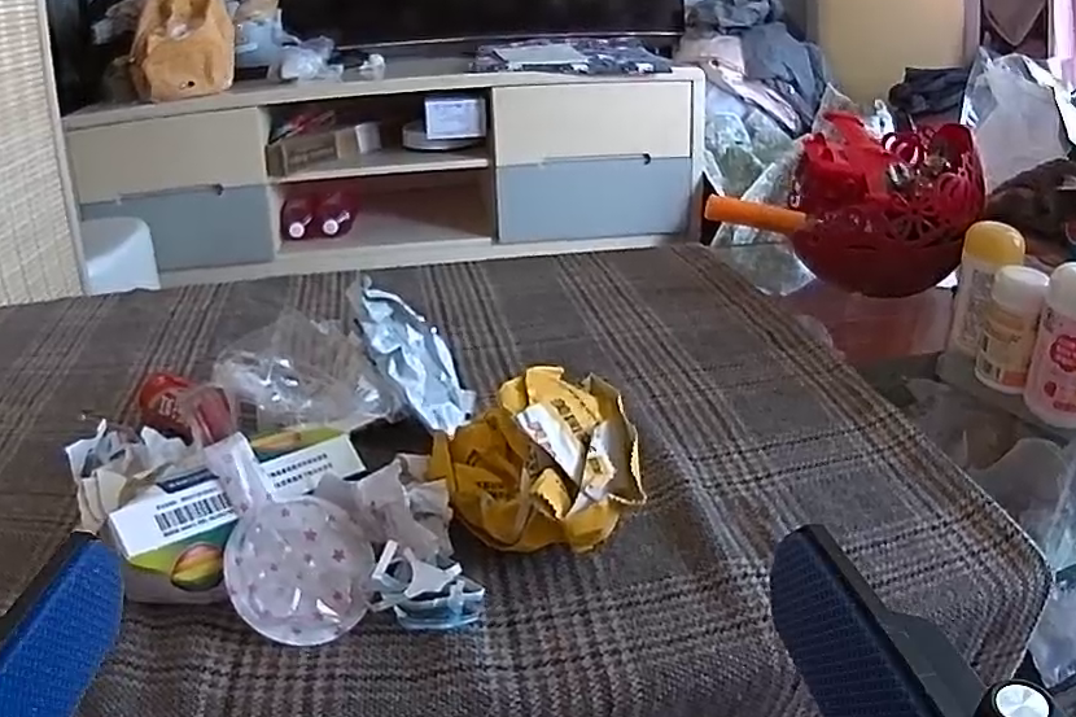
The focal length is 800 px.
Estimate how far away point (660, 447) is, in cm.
45.3
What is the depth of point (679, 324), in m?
0.618
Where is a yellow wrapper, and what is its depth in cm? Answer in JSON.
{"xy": [546, 468], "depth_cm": 34.8}
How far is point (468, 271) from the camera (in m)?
0.752
